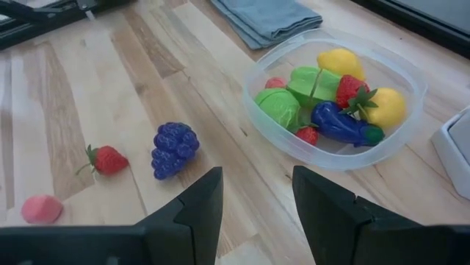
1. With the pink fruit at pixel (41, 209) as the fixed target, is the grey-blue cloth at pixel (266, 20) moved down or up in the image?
Down
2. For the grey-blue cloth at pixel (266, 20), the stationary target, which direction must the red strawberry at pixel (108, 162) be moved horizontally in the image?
Right
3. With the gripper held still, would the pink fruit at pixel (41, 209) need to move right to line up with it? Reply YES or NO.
YES
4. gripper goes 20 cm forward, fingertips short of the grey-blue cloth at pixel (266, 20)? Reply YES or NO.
YES
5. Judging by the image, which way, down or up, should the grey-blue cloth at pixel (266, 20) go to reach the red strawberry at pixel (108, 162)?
Down
